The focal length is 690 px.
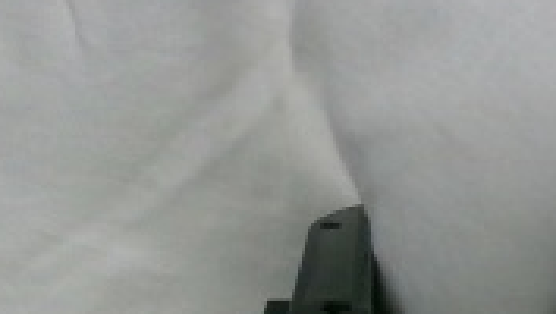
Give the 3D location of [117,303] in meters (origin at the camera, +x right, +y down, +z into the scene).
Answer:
(-0.027, 0.025, 0.118)

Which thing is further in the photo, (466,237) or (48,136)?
(48,136)

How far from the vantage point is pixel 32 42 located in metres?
0.14

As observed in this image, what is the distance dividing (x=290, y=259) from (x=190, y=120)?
0.03 metres

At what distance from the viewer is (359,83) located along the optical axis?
0.10 metres

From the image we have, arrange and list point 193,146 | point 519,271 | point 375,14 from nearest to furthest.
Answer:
1. point 519,271
2. point 375,14
3. point 193,146

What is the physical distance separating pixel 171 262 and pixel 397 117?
50 mm

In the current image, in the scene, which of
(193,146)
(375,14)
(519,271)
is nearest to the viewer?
(519,271)

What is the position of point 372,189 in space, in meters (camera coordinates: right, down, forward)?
(0.013, 0.005, 0.093)

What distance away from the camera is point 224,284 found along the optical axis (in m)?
0.11

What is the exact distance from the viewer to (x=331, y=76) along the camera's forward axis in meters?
0.10

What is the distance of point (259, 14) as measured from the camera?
0.11m

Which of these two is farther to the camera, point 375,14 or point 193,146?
point 193,146

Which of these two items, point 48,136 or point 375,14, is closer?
point 375,14

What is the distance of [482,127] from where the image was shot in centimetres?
7.7

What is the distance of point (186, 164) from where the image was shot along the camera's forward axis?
11.9cm

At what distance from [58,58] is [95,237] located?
0.03 m

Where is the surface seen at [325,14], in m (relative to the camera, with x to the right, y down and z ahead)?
(0.007, -0.020, 0.101)

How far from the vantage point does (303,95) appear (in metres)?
0.11

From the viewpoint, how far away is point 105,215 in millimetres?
124

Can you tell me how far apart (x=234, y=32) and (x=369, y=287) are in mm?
54

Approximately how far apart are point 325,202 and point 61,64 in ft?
0.19

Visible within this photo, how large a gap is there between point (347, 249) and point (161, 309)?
0.04 metres
